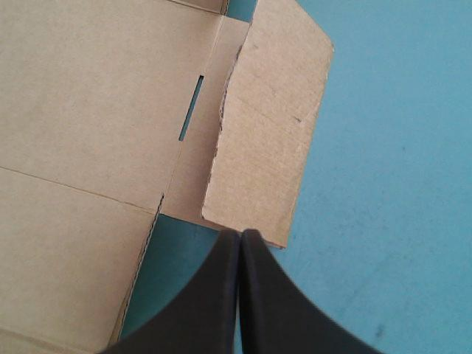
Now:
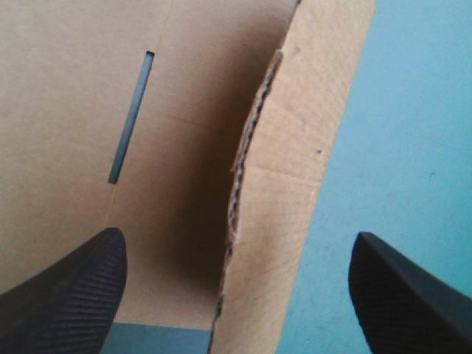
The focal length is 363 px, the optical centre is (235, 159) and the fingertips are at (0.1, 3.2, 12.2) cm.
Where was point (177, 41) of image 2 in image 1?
[215, 69]
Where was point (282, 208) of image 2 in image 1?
[263, 134]
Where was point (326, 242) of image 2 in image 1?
[318, 190]
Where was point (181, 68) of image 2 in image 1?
[217, 82]
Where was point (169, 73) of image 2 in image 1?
[210, 85]
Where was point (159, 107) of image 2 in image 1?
[205, 102]
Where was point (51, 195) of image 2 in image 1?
[151, 145]
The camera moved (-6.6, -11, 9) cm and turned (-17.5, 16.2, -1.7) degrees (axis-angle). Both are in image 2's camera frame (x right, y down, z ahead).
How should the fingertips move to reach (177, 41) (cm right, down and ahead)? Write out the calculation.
Match in image 1: (215, 69)
Lens distortion: small
With the camera's turn undone = (215, 69) rotated by (17.5, -16.2, 1.7) degrees = (101, -77)
Disparity in y = -77 - 41 = -118 px
Pixels from centre = -77 - 159 = -236 px
Depth = (focal length * move down - pixels from centre * move ahead) / disparity = (363 * (-11) - (-236) * 9) / (-118) = (-3993 - (-2124)) / (-118) = -1869 / (-118) = 15.8 cm
Right of the camera = (x - centre x) * depth / focal length = (177 - 235) * 15.8 / 363 = -2.5 cm
Down from the camera = (y - centre y) * depth / focal length = (41 - 159) * 15.8 / 363 = -5.1 cm
Offset = (right, down, depth) - fingertips = (-2.5, -5.1, 15.8) - (0.1, 3.2, 12.2) = (-2.6, -8.3, 3.6) cm
Would the fingertips close on that exact spot? no
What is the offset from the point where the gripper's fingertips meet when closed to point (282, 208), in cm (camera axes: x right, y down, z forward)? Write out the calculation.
Match in image 1: (263, 134)
Lens distortion: small
With the camera's turn undone = (263, 134) rotated by (17.5, -16.2, 1.7) degrees = (159, 13)
Disparity in y = 13 - 208 = -195 px
Pixels from centre = 13 - 159 = -146 px
Depth = (focal length * move down - pixels from centre * move ahead) / disparity = (363 * (-11) - (-146) * 9) / (-195) = (-3993 - (-1314)) / (-195) = -2679 / (-195) = 13.7 cm
Right of the camera = (x - centre x) * depth / focal length = (282 - 235) * 13.7 / 363 = 1.8 cm
Down from the camera = (y - centre y) * depth / focal length = (208 - 159) * 13.7 / 363 = 1.8 cm
Offset = (right, down, depth) - fingertips = (1.8, 1.8, 13.7) - (0.1, 3.2, 12.2) = (1.7, -1.4, 1.5) cm
Would the fingertips close on that exact spot? no
